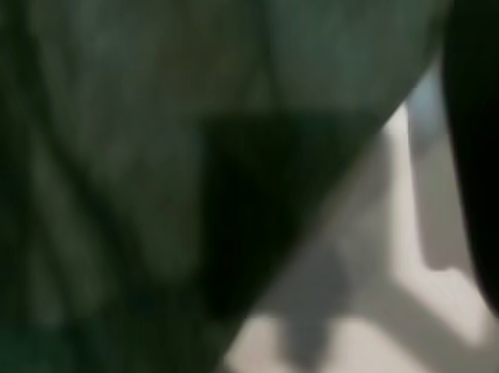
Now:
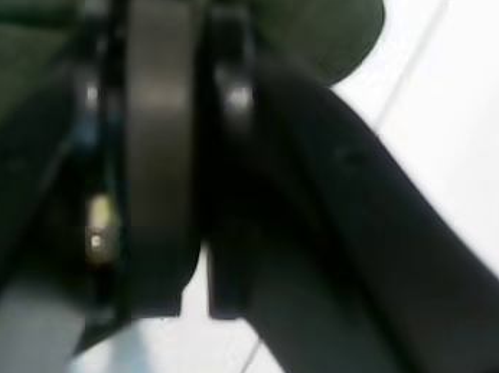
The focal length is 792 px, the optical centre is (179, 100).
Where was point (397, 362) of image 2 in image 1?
on the gripper
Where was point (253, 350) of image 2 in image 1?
out of view
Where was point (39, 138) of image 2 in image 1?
on the gripper
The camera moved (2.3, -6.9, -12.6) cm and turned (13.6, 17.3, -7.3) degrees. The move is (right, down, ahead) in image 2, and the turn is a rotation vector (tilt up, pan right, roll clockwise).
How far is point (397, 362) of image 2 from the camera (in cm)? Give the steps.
Same point in image 1: it moves with the camera, so can't triangulate
Depth ≈ 6.1 cm
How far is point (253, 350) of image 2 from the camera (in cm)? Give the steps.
Same point in image 1: out of view, so can't triangulate
Depth ≈ 29.0 cm
